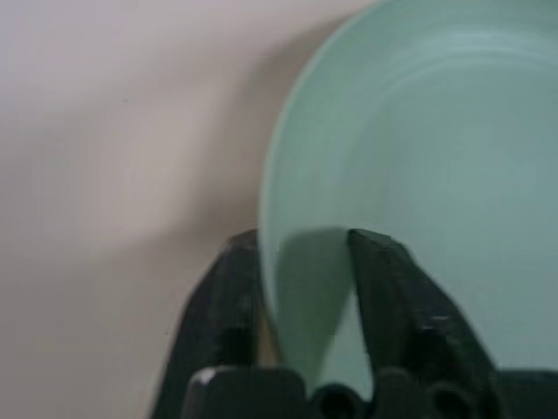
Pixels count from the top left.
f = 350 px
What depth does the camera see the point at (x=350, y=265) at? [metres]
around 0.107 metres

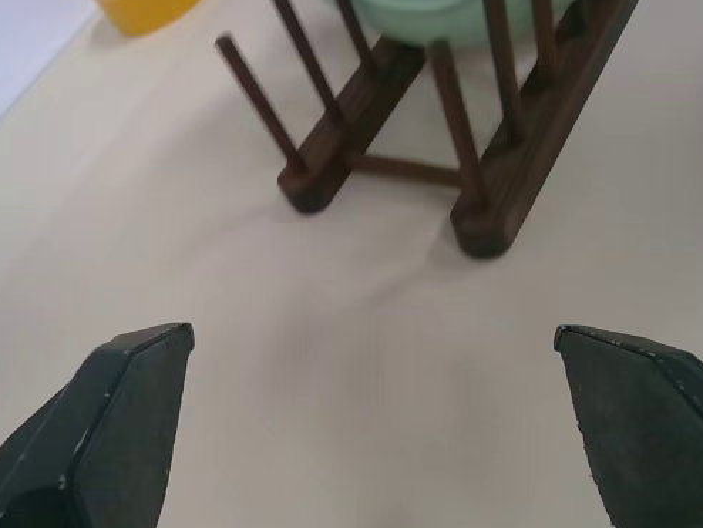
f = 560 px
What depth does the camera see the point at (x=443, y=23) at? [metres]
around 0.257 metres

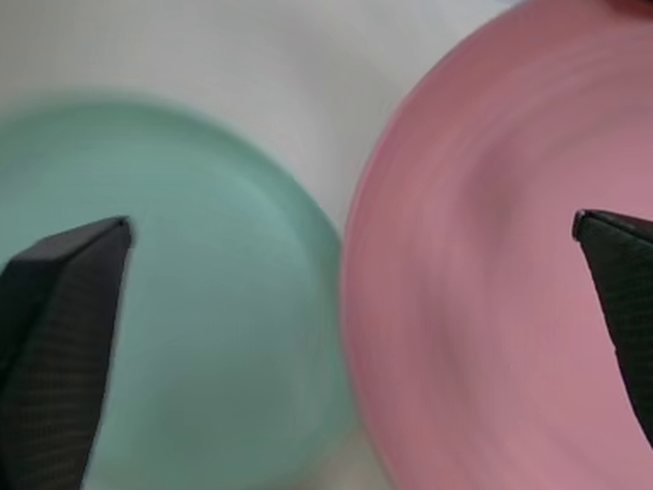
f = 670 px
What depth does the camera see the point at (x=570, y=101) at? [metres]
around 0.210 metres

